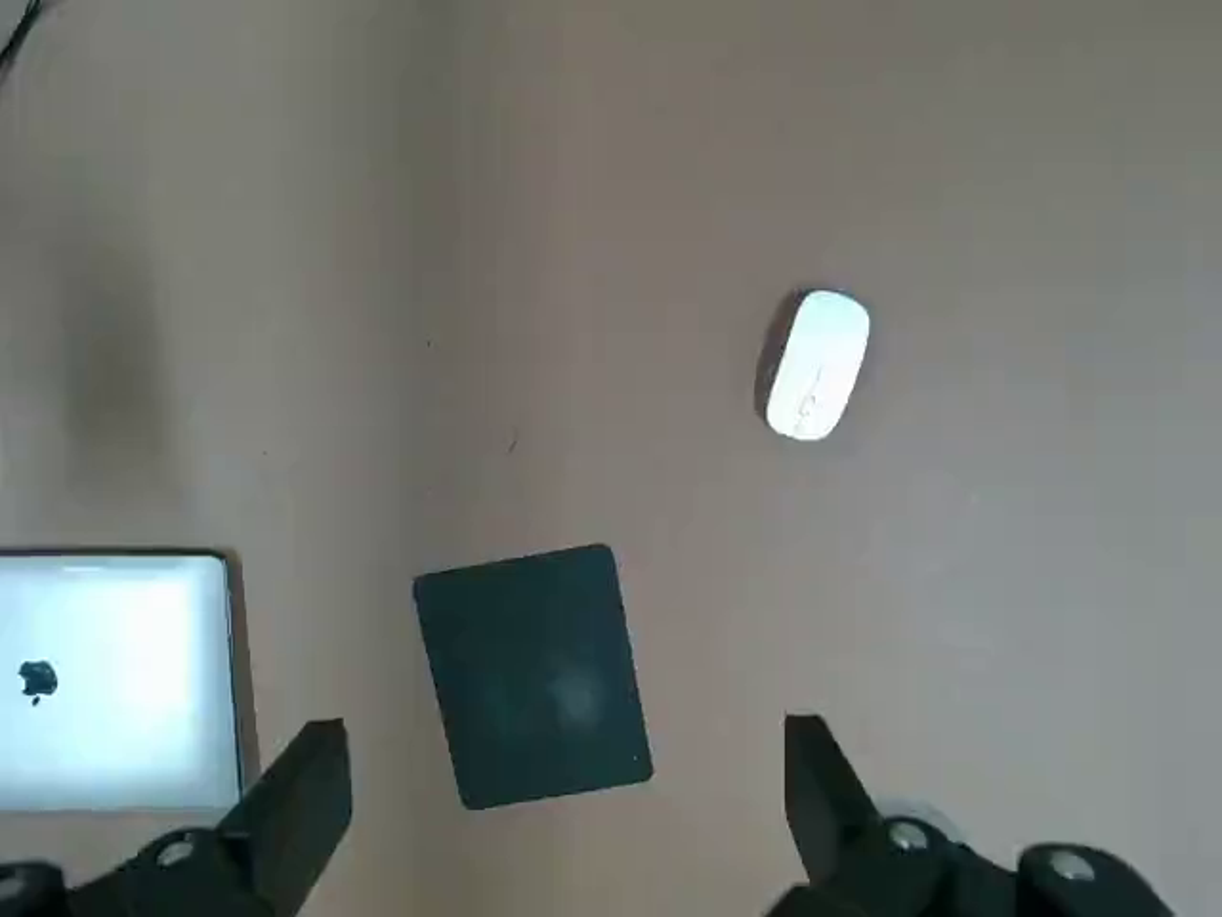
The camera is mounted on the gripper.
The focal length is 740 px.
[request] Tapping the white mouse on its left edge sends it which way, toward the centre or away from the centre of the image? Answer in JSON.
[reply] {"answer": "away from the centre"}
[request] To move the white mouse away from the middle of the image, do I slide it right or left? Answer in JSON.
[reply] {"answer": "right"}
